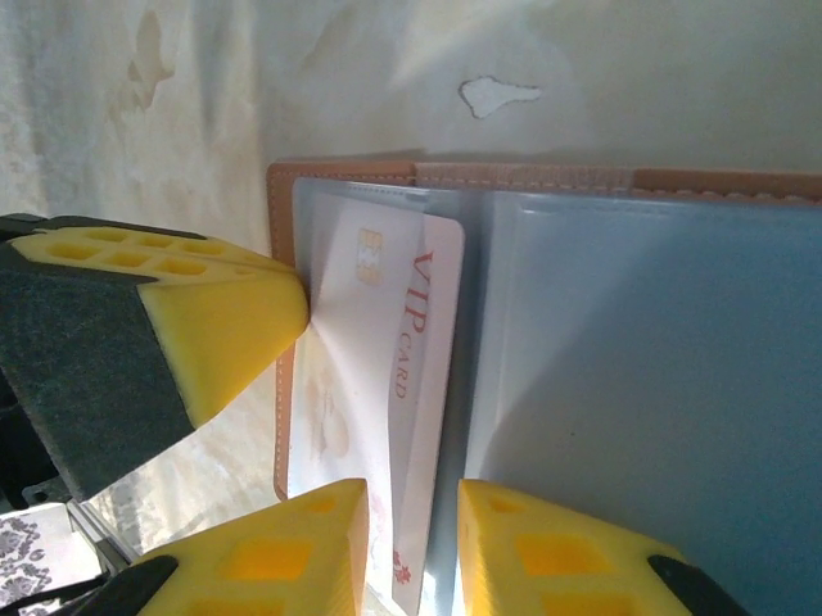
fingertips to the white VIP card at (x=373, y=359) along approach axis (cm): 3
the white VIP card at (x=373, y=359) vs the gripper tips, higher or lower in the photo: higher
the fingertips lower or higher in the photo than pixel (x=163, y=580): higher
